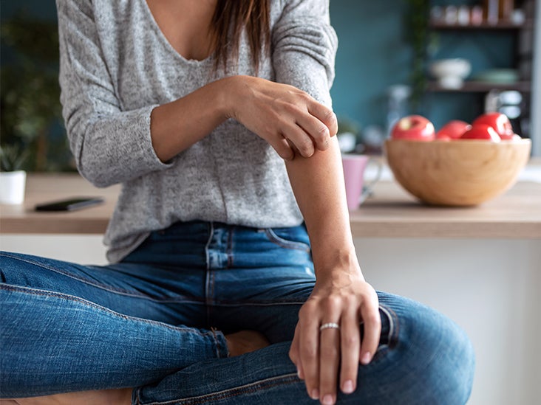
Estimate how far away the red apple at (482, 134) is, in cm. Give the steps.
Edge pixels: (460, 136), (501, 139)
Real span ≈ 8.3 cm
Span in the image = √((501 − 460)² + (139 − 136)²) = 41 px
Focal length ≈ 630 px
Depth = focal length × real span ÷ span in the image = 630 × 8.3 ÷ 41 = 127.5 cm
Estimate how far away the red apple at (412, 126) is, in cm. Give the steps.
Edge pixels: (391, 130), (435, 132)
Real span ≈ 9.6 cm
Span in the image = √((435 − 391)² + (132 − 130)²) = 44 px
Depth = focal length × real span ÷ span in the image = 630 × 9.6 ÷ 44 = 137.5 cm
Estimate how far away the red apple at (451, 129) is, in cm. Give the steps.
Edge pixels: (436, 138), (471, 125)
Real span ≈ 8.1 cm
Span in the image = √((471 − 436)² + (138 − 125)²) = 37 px
Depth = focal length × real span ÷ span in the image = 630 × 8.1 ÷ 37 = 137.9 cm
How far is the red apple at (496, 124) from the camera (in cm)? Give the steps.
Edge pixels: (476, 118), (513, 135)
Real span ≈ 8.6 cm
Span in the image = √((513 − 476)² + (135 − 118)²) = 41 px
Depth = focal length × real span ÷ span in the image = 630 × 8.6 ÷ 41 = 132.1 cm
